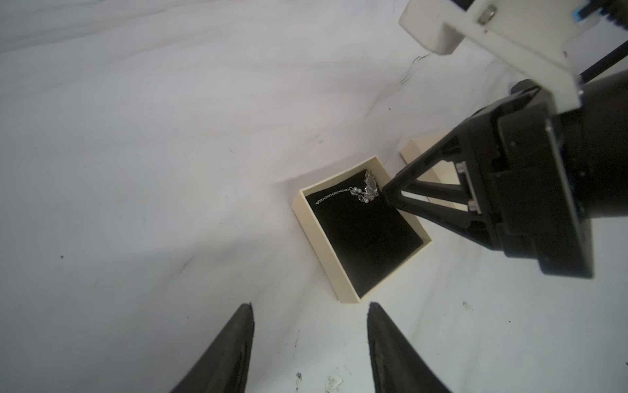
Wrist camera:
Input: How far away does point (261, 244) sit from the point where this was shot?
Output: 17.5 cm
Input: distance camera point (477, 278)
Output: 21.3 cm
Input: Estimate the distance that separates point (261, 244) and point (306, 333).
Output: 6.9 cm
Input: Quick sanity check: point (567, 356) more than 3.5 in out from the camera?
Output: yes
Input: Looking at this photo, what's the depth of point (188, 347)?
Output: 13.8 cm
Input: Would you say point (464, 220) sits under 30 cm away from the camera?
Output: yes
